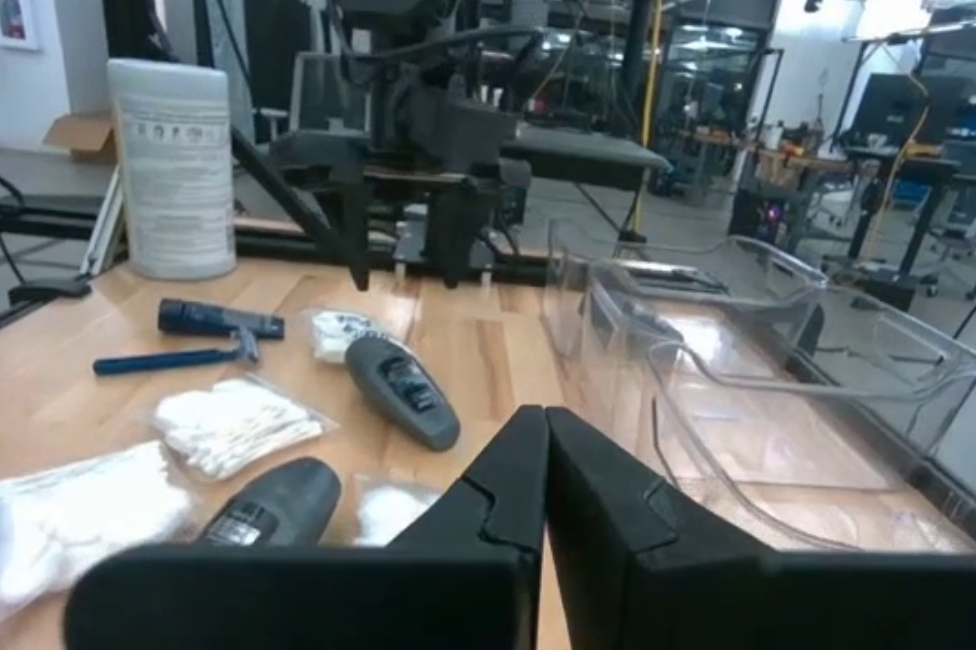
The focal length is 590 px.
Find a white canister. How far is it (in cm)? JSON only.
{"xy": [171, 111], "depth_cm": 55.7}
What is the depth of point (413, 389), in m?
0.413
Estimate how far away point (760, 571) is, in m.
0.038
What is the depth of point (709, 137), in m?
5.414
